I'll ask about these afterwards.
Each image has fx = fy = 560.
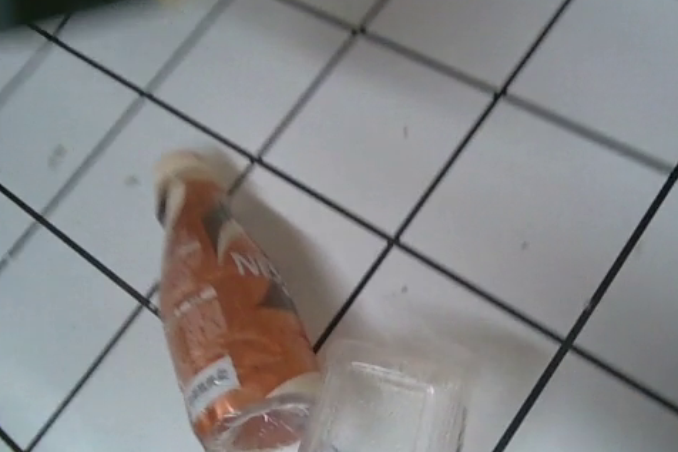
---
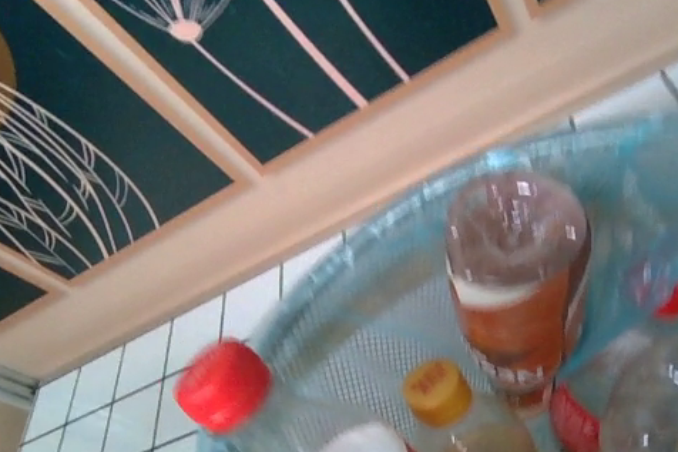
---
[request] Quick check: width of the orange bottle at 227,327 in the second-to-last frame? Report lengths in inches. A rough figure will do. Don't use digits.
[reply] two inches
